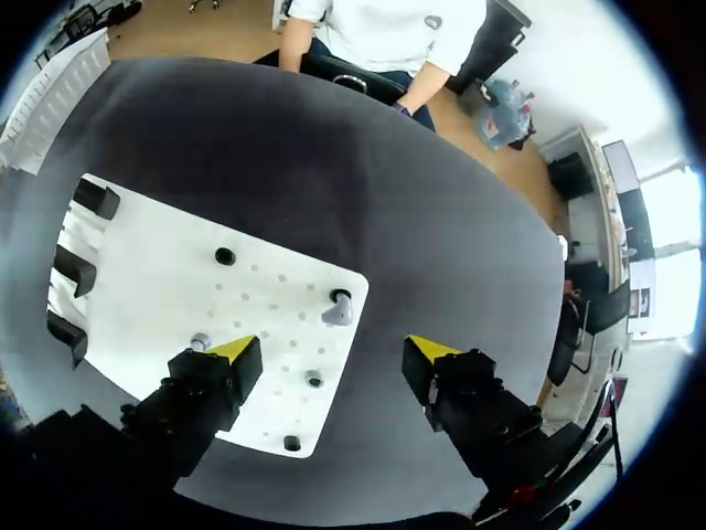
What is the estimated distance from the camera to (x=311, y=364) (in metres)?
0.15

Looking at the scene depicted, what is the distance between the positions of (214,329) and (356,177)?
15.8cm

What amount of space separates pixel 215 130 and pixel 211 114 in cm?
2.4

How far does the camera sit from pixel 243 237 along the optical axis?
0.15 metres

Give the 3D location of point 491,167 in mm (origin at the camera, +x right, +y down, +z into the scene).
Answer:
(1073, -639, 1315)

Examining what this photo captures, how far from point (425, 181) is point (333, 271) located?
0.12 meters

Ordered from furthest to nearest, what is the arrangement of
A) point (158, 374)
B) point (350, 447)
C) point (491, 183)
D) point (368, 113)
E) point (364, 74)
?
point (364, 74) → point (491, 183) → point (368, 113) → point (350, 447) → point (158, 374)

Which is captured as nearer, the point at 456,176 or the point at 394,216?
the point at 394,216

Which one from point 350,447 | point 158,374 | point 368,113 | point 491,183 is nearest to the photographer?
point 158,374

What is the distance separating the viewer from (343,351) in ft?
0.51

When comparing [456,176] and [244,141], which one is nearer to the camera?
[244,141]

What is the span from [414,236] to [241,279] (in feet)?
0.46

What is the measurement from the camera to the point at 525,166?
149.7cm

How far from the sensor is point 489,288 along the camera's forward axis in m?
0.21

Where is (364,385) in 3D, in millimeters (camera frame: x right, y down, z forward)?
(19, 100, 162)

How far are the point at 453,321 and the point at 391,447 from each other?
5.28 inches

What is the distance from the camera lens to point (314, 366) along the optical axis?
0.15m

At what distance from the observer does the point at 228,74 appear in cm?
16.9

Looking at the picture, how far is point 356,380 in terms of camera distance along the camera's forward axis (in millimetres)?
161

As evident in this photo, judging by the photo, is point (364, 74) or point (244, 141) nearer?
point (244, 141)

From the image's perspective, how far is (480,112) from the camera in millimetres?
1254

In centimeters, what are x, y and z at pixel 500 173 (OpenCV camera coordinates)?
(117.0, -61.1, 133.6)

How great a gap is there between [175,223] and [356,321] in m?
0.15
